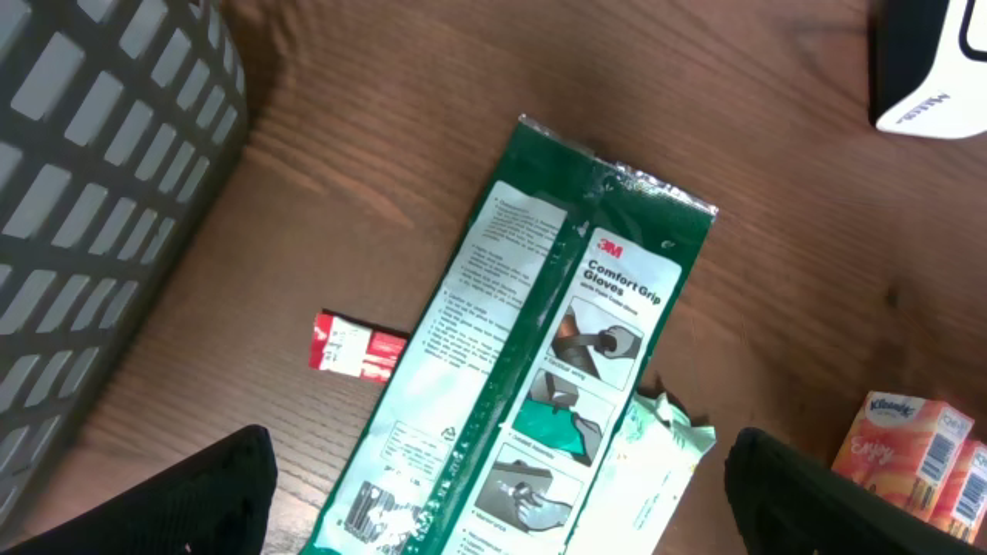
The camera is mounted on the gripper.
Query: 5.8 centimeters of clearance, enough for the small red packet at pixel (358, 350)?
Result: Yes.
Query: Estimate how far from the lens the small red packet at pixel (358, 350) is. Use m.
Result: The camera is 0.304 meters from the small red packet at pixel (358, 350).
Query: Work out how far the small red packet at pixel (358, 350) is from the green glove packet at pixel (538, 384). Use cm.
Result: I get 11.0 centimeters.
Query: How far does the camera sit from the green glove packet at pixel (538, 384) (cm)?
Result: I'd say 29.1 centimeters.
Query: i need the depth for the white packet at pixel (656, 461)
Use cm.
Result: It's roughly 29.3 centimeters from the lens.
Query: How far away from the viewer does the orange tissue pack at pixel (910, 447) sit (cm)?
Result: It's about 29.6 centimeters away.
